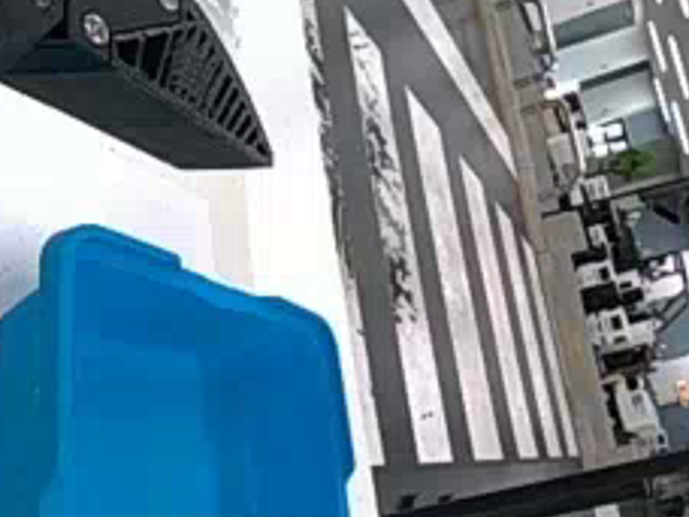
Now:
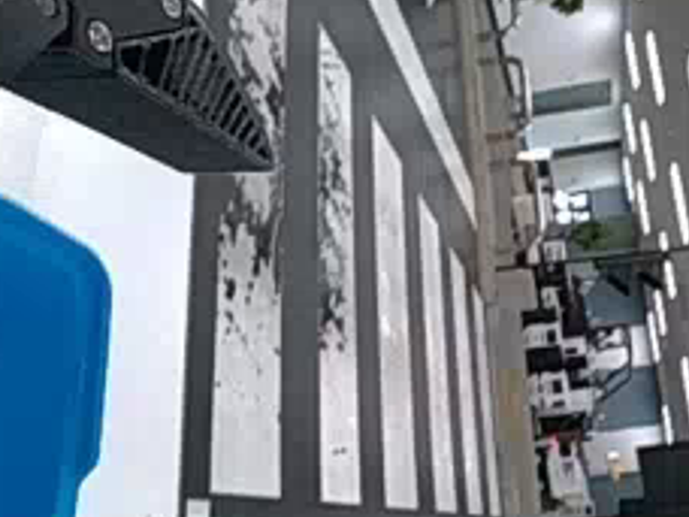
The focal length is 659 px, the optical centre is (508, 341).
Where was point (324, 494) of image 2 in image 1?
[420, 456]
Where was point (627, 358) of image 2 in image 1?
[682, 285]
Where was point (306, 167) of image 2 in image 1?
[356, 153]
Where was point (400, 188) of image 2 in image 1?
[441, 152]
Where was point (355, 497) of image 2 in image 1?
[446, 455]
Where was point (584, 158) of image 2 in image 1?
[614, 85]
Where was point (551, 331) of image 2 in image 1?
[603, 268]
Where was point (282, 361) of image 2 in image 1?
[366, 340]
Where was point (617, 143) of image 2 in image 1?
[646, 64]
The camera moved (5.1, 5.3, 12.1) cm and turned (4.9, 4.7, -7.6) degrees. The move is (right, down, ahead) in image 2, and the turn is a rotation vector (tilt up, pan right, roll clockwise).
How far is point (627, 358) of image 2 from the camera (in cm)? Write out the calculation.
Same point in image 1: (682, 285)
Lens distortion: small
Corrected for the turn = (682, 285) rotated by (-4.9, -4.7, 7.6) degrees = (627, 361)
Parallax in y = 361 - 358 = 3 px, too small to triangulate
Depth by eye: about 1169.6 cm
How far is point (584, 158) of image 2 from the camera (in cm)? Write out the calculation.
Same point in image 1: (614, 85)
Lens distortion: small
Corrected for the turn = (614, 85) rotated by (-4.9, -4.7, 7.6) degrees = (585, 162)
Parallax in y = 162 - 158 = 4 px, too small to triangulate
Depth by eye: about 1047.4 cm
